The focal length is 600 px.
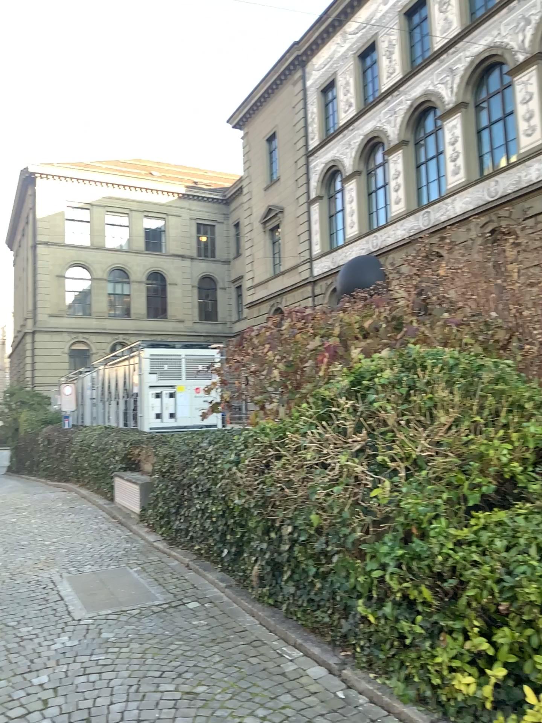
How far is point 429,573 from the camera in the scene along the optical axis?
3195 millimetres

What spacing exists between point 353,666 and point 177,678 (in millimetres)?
1061

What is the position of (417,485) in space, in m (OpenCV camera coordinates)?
(0.87, 0.78, 3.54)

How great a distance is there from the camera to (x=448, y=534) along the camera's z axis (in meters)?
3.21

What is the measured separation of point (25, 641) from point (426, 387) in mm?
3341

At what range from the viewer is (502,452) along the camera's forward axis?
11.0ft

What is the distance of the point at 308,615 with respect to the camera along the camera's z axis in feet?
13.7

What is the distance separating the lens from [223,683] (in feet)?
11.7

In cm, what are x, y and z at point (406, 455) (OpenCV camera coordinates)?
(87, 64, 381)

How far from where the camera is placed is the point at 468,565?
3.02 meters

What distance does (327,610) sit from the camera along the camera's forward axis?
13.0 ft

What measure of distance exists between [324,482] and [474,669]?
159 cm

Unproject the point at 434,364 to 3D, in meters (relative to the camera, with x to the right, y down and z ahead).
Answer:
(1.13, 0.07, 4.12)

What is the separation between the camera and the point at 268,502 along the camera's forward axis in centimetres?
497

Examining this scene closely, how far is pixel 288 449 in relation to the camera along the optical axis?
473 centimetres
